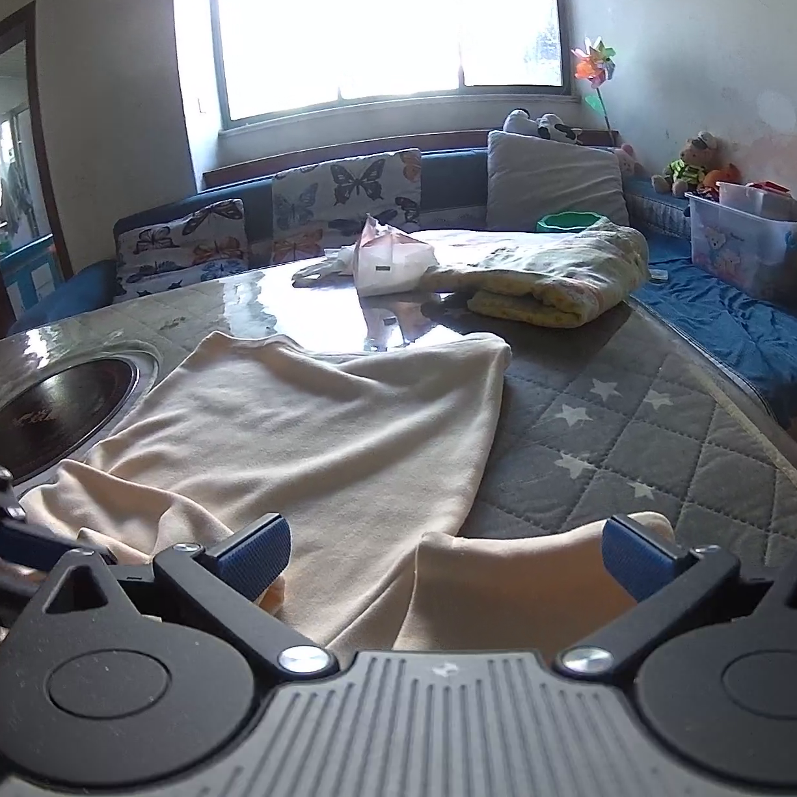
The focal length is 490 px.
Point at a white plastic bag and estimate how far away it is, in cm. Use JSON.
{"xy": [389, 261], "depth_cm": 48.4}
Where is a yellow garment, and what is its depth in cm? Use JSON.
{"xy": [567, 281], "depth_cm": 38.6}
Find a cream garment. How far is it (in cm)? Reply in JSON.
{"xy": [371, 449], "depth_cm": 27.1}
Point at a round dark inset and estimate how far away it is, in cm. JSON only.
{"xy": [39, 428], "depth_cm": 34.9}
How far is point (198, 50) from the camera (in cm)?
172.9
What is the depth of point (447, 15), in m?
2.18
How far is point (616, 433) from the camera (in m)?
0.28
